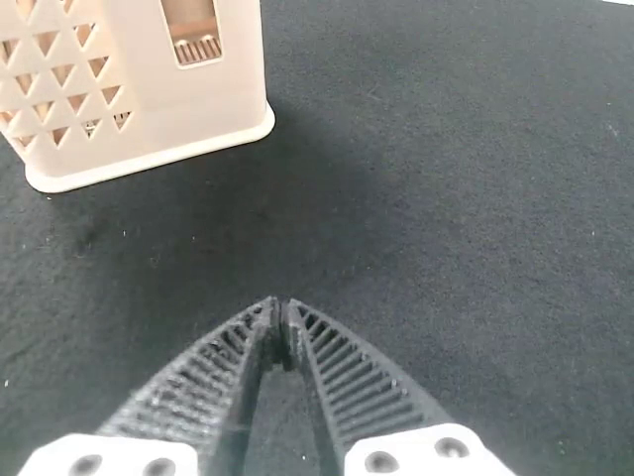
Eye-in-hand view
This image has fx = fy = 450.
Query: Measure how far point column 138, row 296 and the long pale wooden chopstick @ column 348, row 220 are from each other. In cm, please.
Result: not visible
